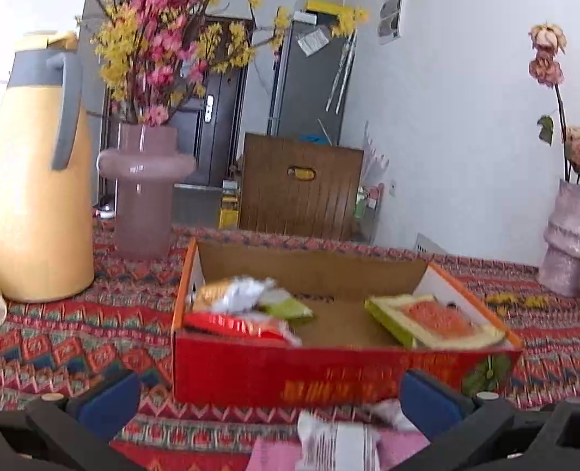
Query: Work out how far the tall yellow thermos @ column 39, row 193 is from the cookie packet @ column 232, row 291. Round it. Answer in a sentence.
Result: The tall yellow thermos @ column 39, row 193 and the cookie packet @ column 232, row 291 are 24 cm apart.
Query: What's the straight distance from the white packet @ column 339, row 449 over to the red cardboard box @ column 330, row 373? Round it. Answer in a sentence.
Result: The direct distance between the white packet @ column 339, row 449 and the red cardboard box @ column 330, row 373 works out to 8 cm.
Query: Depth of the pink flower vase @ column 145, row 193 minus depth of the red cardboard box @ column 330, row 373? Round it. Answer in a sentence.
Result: The extra depth of the pink flower vase @ column 145, row 193 over the red cardboard box @ column 330, row 373 is 25 cm.
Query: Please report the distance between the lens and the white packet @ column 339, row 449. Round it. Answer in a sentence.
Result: The estimated depth of the white packet @ column 339, row 449 from the camera is 23 cm.
